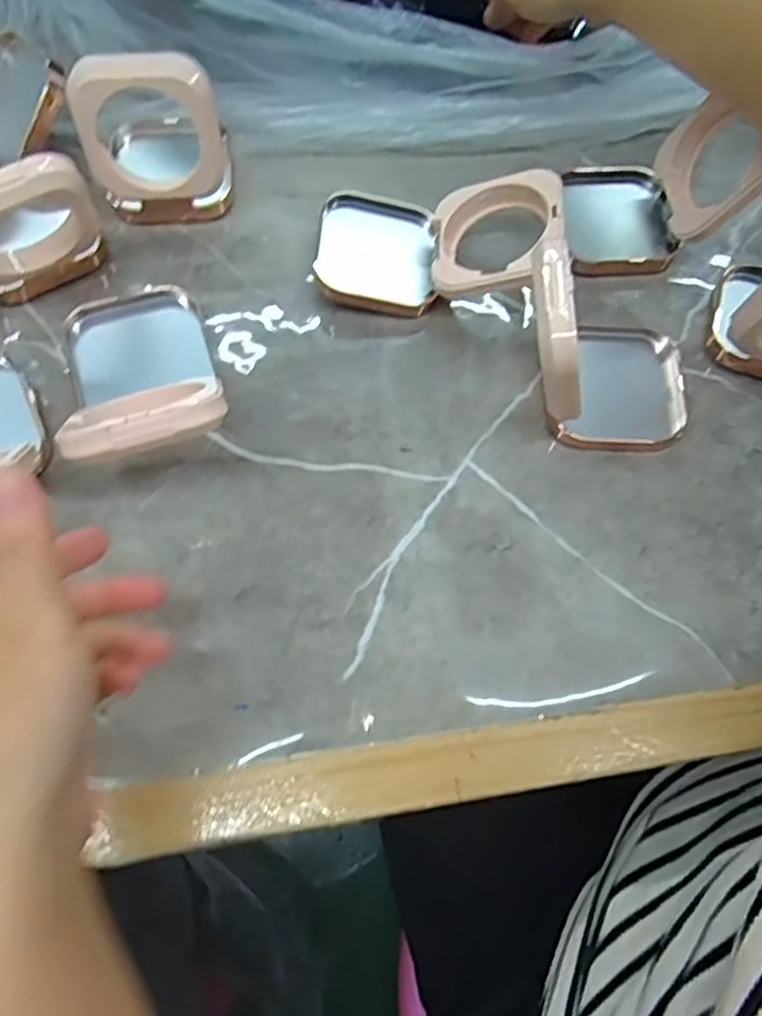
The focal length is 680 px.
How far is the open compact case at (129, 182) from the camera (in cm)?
41.1
